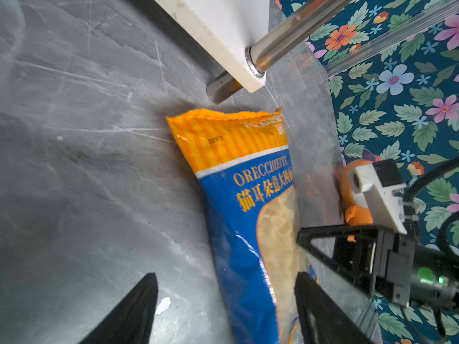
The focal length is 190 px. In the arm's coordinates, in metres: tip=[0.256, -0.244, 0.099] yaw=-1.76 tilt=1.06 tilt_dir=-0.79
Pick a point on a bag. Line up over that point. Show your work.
Bag: pixel (241, 208)
Going straight down, the gripper lands at: (148, 272)
Gap right in the picture ~ 0.062 m
Gap up in the picture ~ 0.049 m
Picture right, in the arm's axes = (cos(yaw), sin(yaw)) = (cos(-1.76), sin(-1.76)) = (-0.188, -0.982)
Picture up, in the arm's axes = (-sin(yaw), cos(yaw)) = (0.982, -0.188)
Move = gap right * picture right + gap up * picture up = 0.062 * (-0.188, -0.982) + 0.049 * (0.982, -0.188) = (0.036, -0.070) m
New position = tip + move = (0.256, -0.244) + (0.036, -0.070) = (0.292, -0.314) m
Length of the move = sqrt(0.036**2 + (-0.070)**2) = 0.079 m
Lined up before moving (within 0.02 m)? 0.079 >= 0.02, so no
